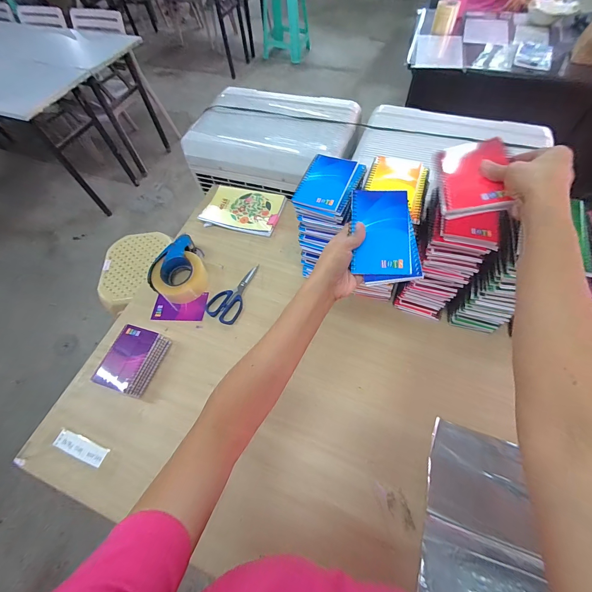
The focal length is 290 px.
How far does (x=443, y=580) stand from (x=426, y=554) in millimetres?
37

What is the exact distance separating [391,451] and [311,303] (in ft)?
1.272

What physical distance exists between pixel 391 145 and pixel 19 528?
240.9cm

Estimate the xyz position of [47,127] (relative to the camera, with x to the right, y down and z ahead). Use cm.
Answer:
(-175.4, -119.0, 207.2)

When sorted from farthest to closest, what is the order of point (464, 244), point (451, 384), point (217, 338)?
point (217, 338)
point (451, 384)
point (464, 244)

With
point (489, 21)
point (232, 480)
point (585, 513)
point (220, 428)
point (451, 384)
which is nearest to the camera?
point (585, 513)

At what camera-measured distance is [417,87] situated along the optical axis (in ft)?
6.057

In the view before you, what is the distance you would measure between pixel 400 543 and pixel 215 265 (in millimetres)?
731

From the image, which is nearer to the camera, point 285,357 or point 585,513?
point 585,513

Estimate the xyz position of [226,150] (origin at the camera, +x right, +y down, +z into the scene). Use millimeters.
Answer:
(-218, -458, 924)

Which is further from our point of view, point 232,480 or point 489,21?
point 489,21

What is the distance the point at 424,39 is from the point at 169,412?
8.059ft

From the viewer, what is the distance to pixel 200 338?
2.356 ft

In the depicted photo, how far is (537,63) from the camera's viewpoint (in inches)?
60.62

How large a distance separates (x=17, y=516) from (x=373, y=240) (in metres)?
2.225

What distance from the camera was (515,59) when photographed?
5.151 ft

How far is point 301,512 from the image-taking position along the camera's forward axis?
54.8 centimetres

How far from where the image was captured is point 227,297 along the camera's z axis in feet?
2.506

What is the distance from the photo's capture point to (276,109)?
3.337 feet

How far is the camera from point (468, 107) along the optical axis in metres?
1.796

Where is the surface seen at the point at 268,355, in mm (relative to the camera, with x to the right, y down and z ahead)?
(-36, 77, 380)

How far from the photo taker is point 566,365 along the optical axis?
25.3 centimetres

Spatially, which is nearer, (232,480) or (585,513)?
(585,513)
